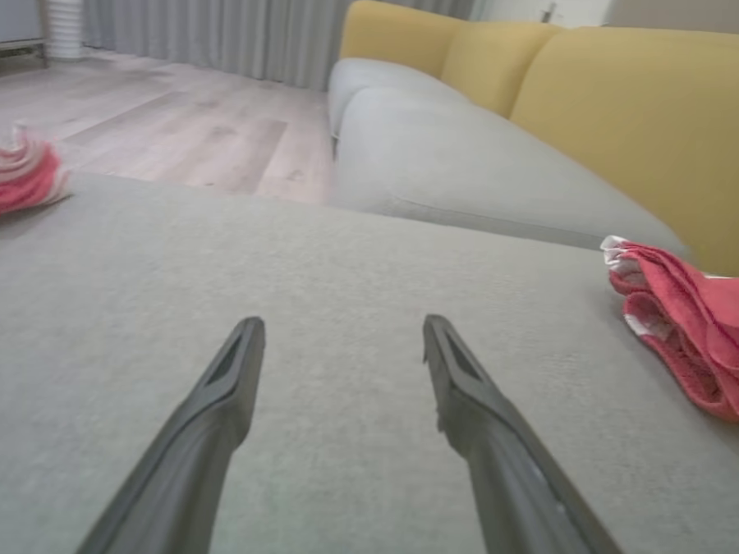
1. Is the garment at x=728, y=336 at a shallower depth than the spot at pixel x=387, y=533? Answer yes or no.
No
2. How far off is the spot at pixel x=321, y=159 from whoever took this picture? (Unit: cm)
About 177.9cm
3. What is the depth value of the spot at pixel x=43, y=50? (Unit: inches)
About 87.9in
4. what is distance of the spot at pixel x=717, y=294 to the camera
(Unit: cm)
About 24.8cm
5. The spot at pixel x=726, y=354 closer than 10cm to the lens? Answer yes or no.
No
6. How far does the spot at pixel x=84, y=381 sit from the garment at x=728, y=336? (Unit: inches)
About 13.0in
